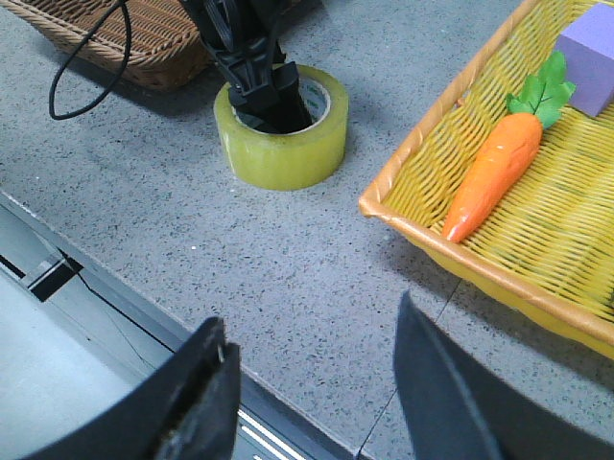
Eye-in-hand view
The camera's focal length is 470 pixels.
Question: Could you tell me how far to the left or right the toy carrot is from the fingers? Reply in plain English.
Answer: 0.152 m to the right, approximately.

Question: distance left right from fingers to the tape? Reply in plain English.
Answer: 0.012 m to the left or so.

Question: If the hand keeps moving straight where it points, how far until the fingertips are level with the toy carrot? Reply in plain English.
Answer: Roughly 0.259 m ahead of the tips.

Question: Which side of the fingers is the yellow basket at 540,256 on, and how far over? Reply in plain English.
Answer: 0.164 m to the right.

Question: left or right to line up w/ the purple block? Reply in plain English.
Answer: Right.

Question: What's the range from the camera to the yellow basket at 540,256? Reply in plain English.
Answer: Roughly 0.340 m.

Question: Determine if the end effector, advanced 0.2 m along its pointing direction, would still be short of the purple block. True or false?
Answer: True.

Question: Quick check: fingertips to the tape, along the approach axis, how far? Reply in plain English.
Answer: Estimated 0.264 m.

